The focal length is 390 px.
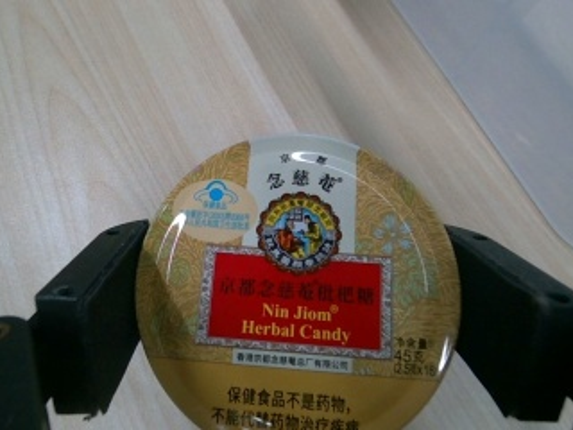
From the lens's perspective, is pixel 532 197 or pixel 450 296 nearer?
pixel 450 296

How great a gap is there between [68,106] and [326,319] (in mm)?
130

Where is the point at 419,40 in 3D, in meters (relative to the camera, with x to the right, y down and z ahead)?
(0.054, -0.071, 0.163)

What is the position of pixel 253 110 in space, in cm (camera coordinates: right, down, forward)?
(-1.3, -4.0, 15.0)

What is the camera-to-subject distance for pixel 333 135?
0.492 ft

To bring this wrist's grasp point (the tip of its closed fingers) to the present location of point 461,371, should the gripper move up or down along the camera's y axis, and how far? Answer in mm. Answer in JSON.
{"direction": "down", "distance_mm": 43}

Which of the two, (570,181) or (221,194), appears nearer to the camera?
(221,194)

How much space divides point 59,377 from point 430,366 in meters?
0.067

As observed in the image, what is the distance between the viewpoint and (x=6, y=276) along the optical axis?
0.414ft

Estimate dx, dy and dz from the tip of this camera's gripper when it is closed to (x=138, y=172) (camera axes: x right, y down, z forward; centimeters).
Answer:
(-5.3, -2.4, 2.7)

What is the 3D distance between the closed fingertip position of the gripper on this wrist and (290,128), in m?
0.056

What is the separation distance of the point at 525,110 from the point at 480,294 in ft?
0.361

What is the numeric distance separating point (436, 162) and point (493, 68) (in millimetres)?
48

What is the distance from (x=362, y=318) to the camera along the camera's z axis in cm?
7.7

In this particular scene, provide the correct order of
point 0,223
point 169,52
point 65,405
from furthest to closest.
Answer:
point 169,52 → point 0,223 → point 65,405

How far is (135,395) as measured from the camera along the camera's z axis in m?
0.121

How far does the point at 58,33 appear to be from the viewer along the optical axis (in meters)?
0.151

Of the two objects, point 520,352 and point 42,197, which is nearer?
point 520,352

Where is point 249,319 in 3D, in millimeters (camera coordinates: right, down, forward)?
(-7, 21, 76)

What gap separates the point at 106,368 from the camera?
6.9 cm

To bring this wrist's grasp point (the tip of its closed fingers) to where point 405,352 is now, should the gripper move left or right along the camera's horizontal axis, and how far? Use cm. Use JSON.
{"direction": "right", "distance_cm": 2.4}

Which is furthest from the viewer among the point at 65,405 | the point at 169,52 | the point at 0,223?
the point at 169,52

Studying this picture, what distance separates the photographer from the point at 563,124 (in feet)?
0.521

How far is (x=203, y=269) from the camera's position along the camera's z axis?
0.077 m

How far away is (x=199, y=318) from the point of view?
76mm

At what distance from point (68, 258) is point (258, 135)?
8.2 centimetres

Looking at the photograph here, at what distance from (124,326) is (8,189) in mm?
96
